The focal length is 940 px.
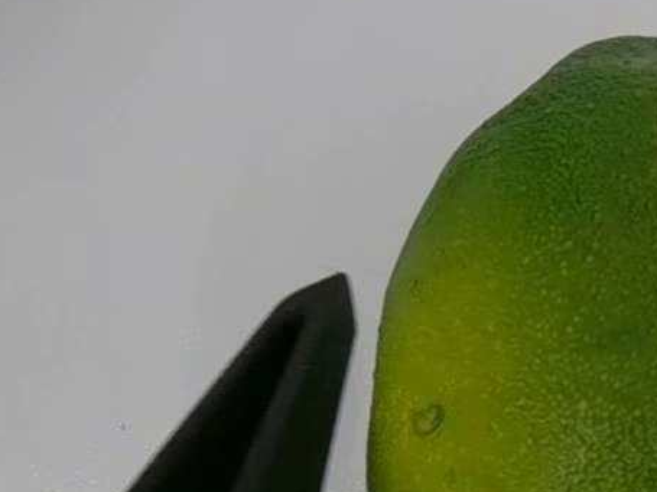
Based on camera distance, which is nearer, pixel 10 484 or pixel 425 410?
pixel 425 410

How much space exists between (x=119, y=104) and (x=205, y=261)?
0.114 ft

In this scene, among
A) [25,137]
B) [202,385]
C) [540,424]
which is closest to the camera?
[540,424]

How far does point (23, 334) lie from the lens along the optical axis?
172 millimetres

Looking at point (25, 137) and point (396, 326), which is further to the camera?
point (25, 137)

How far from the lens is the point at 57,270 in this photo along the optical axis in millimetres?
174

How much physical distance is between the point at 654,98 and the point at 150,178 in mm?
108

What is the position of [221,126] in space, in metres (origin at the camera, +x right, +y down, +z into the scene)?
(-0.017, -0.021, 0.176)

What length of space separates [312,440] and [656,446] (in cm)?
4.1

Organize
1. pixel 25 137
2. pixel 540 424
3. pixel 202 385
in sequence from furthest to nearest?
pixel 25 137, pixel 202 385, pixel 540 424

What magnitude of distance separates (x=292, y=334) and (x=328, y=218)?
59mm

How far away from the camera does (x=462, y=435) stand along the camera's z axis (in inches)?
3.11

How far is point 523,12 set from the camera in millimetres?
170

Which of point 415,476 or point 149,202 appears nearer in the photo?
point 415,476

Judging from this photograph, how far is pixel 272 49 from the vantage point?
0.18 metres

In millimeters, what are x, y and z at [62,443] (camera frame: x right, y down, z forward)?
(-42, 33, 164)

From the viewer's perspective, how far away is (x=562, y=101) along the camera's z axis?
9.0cm

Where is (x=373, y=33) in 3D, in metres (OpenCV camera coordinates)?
(0.009, -0.038, 0.176)

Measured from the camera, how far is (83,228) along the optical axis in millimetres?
176

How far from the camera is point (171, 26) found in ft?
0.61

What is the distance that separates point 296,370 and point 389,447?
0.02 metres

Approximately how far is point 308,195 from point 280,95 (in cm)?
2.0

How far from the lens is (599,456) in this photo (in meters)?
0.07
